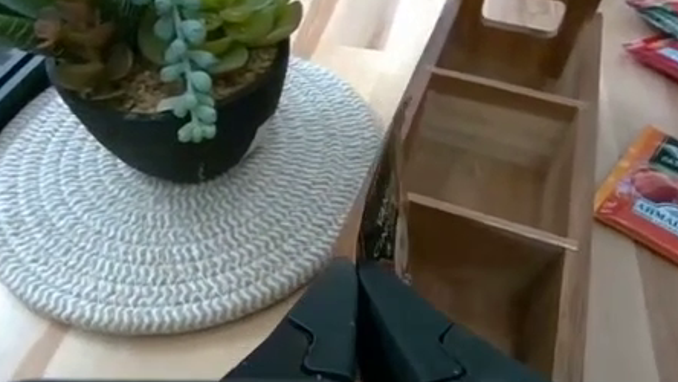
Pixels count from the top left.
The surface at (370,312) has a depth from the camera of 8 centimeters.
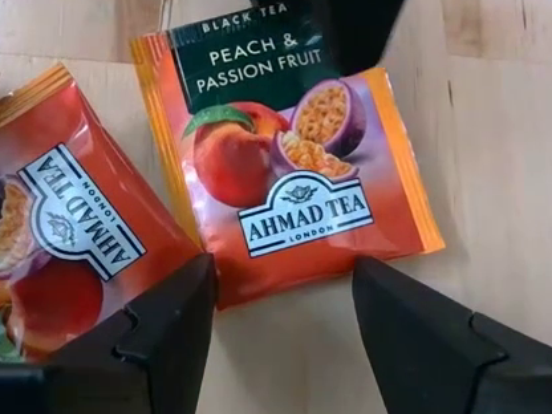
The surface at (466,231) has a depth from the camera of 11 centimeters.
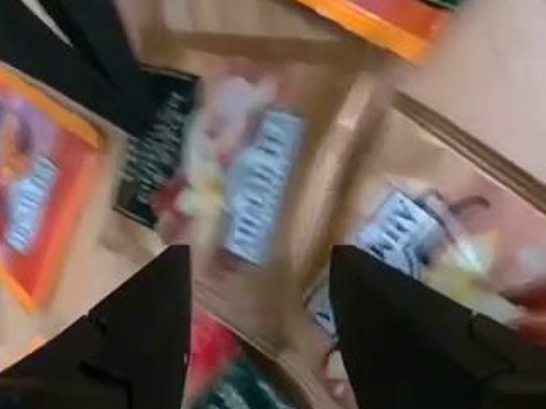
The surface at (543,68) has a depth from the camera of 10 centimeters.
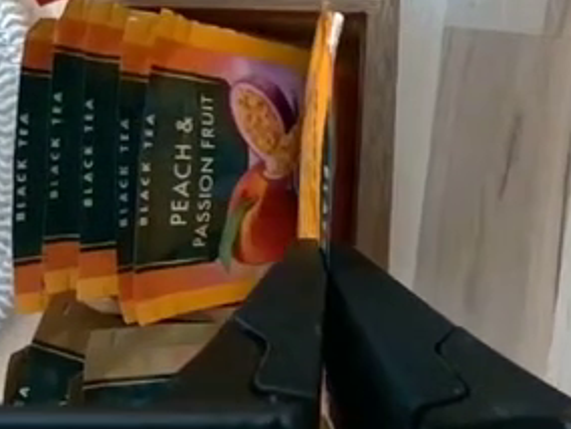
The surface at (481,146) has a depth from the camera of 20 centimeters.
